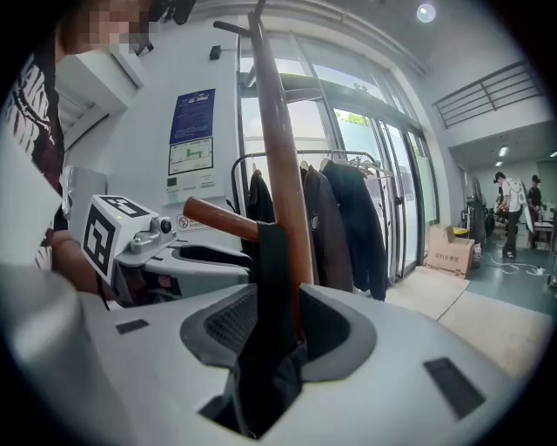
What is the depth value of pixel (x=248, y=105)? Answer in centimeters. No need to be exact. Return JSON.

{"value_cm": 105}

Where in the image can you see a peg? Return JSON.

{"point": [218, 217]}

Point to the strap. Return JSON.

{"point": [272, 262]}

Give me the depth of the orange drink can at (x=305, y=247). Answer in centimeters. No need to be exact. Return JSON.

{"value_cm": null}

